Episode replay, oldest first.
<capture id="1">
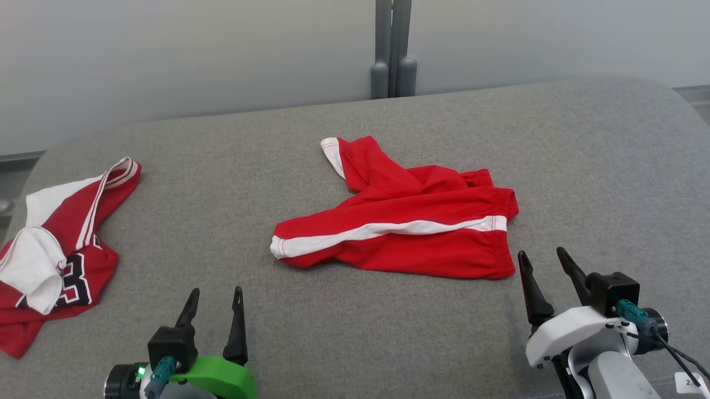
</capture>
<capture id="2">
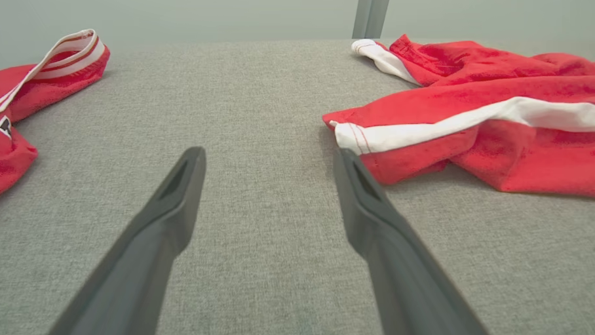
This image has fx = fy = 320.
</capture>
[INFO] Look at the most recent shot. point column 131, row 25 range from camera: 62.0 centimeters
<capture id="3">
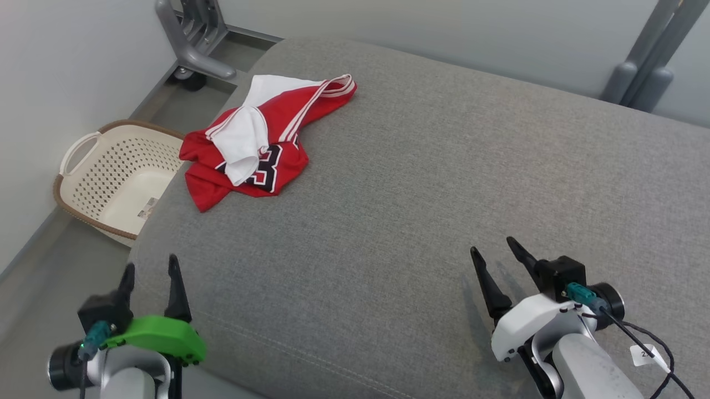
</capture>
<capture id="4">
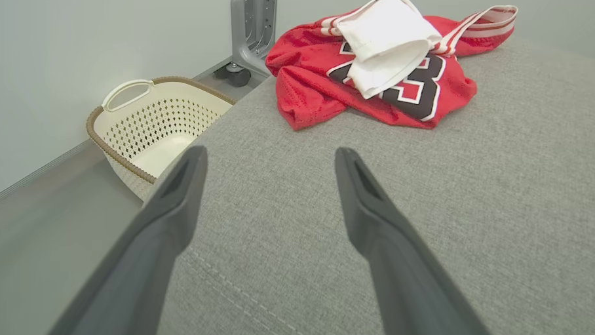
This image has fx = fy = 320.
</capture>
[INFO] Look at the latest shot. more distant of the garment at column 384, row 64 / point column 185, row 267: The garment at column 384, row 64
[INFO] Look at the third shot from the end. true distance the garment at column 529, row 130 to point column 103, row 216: 28.3 centimeters
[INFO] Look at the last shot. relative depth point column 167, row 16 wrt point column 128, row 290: 55.9 centimeters
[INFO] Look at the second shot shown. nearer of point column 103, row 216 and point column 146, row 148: Point column 103, row 216
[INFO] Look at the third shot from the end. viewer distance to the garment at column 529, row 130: 22.6 centimeters
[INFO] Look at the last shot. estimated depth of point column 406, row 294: 6.8 centimeters
